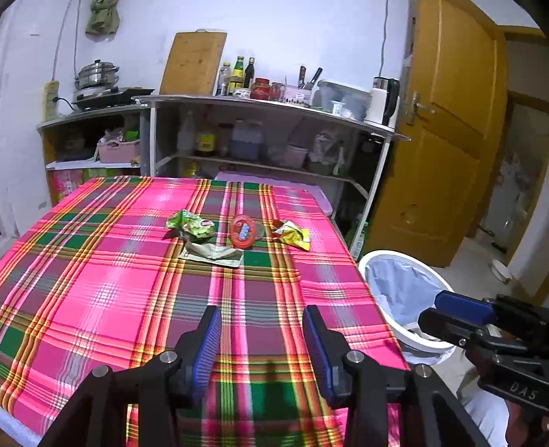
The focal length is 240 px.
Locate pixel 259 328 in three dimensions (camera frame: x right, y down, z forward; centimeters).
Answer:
(-1.4, 10.3, 21.7)

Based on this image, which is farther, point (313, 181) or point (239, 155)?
point (313, 181)

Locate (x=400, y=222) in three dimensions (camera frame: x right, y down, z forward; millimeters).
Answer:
(731, -23, 1233)

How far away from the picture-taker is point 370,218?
4.135 feet

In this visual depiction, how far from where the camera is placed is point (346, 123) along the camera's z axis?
0.922 m

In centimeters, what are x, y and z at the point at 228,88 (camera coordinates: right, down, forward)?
(-24.2, -74.9, 113.1)

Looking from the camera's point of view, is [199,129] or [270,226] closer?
[270,226]

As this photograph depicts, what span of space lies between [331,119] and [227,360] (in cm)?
96.4

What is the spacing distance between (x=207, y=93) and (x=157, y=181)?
0.869 m

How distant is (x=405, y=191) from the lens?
114.9 centimetres

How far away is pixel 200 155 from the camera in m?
1.202

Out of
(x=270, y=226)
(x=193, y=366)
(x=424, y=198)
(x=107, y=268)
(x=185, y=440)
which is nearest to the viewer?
(x=193, y=366)

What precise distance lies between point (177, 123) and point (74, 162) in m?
0.616

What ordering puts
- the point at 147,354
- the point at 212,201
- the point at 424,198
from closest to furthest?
1. the point at 147,354
2. the point at 212,201
3. the point at 424,198

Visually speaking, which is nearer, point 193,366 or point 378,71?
point 193,366

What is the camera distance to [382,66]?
3.659 ft

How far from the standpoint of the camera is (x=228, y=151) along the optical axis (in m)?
1.236

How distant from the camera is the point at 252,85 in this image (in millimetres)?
1123

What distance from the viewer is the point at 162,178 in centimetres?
52.7

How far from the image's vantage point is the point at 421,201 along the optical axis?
1177 mm

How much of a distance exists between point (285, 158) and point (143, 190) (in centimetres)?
87.7

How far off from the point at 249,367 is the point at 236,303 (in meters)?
0.078

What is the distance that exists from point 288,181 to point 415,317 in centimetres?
96.5
